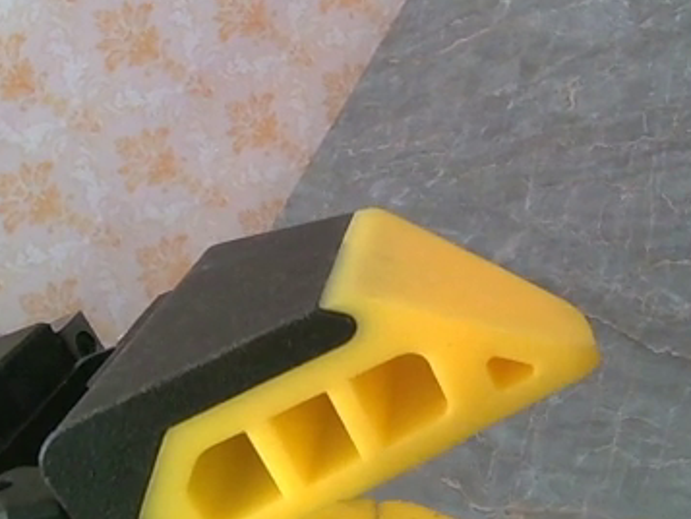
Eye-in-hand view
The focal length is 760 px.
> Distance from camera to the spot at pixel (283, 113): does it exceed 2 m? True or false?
false
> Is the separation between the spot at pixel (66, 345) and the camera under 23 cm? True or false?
true
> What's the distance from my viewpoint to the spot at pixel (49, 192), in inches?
22.9 in
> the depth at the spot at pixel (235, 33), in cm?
61.9 cm
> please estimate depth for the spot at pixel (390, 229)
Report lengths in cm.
10.9 cm
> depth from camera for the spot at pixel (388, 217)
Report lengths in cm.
11.4 cm
